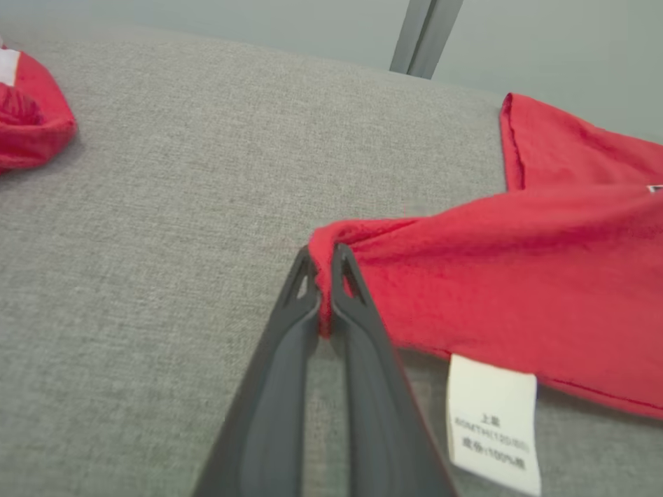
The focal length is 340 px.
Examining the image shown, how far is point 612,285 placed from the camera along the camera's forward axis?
15.2 centimetres

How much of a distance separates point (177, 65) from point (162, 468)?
23.6 centimetres

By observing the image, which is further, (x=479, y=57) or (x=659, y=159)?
(x=479, y=57)

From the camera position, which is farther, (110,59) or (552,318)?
(110,59)

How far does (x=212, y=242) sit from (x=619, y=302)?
0.17m

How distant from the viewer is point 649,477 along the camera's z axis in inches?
4.49

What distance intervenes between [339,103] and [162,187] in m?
0.13

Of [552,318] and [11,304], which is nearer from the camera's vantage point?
[11,304]

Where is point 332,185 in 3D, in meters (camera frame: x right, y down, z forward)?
(0.001, -0.031, 0.169)

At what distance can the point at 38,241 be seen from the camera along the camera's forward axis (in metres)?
0.12

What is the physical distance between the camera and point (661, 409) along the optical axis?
126mm

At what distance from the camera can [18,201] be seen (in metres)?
0.13

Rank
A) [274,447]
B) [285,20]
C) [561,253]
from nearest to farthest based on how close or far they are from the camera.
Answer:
[274,447], [561,253], [285,20]

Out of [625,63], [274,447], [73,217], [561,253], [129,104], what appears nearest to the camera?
[274,447]

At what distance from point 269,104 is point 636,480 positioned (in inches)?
9.33

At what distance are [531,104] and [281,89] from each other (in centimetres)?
19.1

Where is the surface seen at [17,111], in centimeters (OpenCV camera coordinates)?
(-13.3, -5.8, 13.1)

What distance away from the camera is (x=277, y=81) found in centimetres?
23.2

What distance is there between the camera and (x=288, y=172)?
0.555 ft

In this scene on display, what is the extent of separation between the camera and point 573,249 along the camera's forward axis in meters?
0.16

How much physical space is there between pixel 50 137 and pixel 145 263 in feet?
0.24

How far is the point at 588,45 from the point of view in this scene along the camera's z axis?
0.53 meters

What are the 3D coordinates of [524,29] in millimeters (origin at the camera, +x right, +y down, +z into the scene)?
(300, -340, 519)
